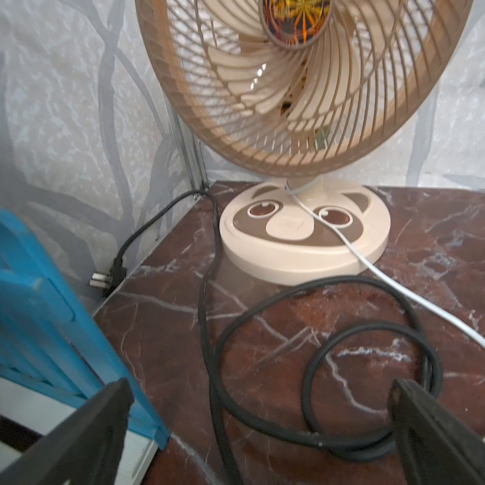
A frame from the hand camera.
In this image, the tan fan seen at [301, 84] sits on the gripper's right.
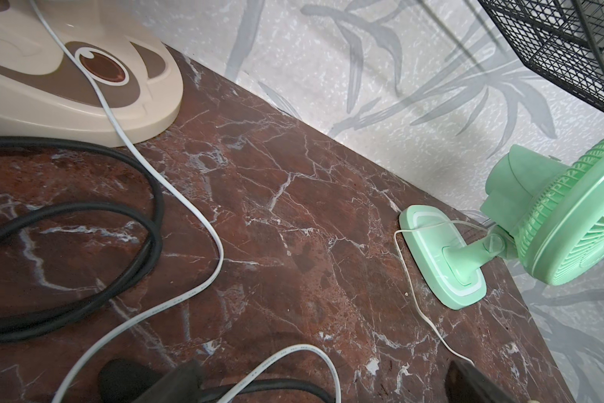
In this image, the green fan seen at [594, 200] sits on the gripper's right.
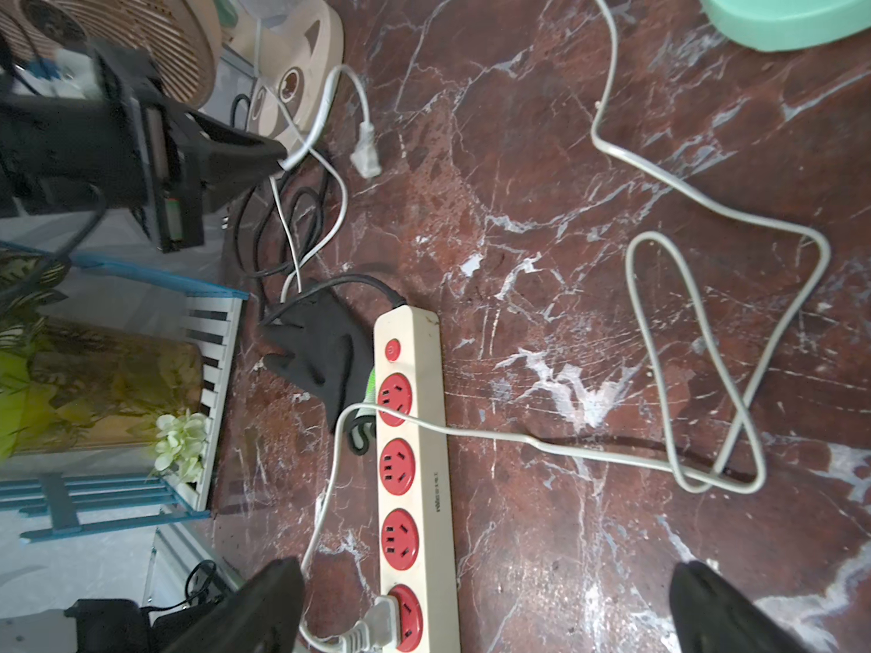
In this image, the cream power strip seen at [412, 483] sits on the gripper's left.
